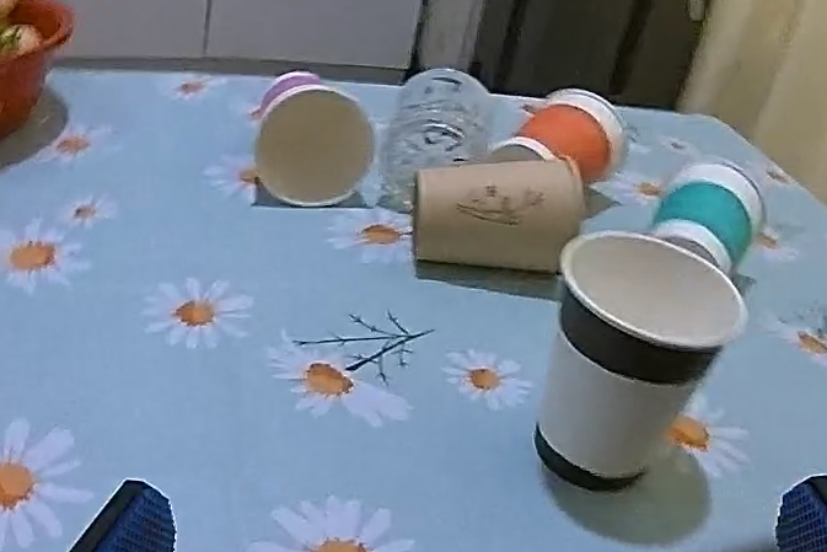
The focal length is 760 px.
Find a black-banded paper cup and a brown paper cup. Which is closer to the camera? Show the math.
Black-banded paper cup: pixel (677, 294), depth ≈ 30.0 cm
Brown paper cup: pixel (508, 216), depth ≈ 41.0 cm
Depths: 30.0 < 41.0
Answer: black-banded paper cup
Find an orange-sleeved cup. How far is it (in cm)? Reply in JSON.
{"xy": [583, 128], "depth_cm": 50.8}
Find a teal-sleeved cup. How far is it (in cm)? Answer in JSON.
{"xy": [712, 205], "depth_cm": 44.3}
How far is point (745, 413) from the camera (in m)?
0.381
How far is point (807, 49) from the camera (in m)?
1.221
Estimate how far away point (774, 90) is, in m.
1.299
